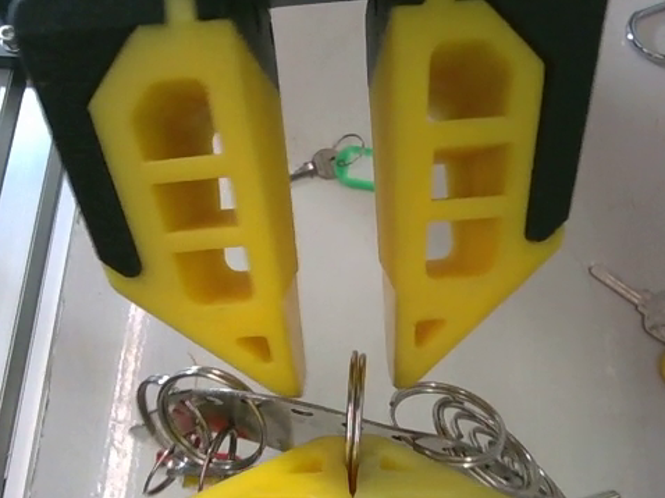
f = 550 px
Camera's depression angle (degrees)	71
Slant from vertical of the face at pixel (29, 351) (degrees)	90
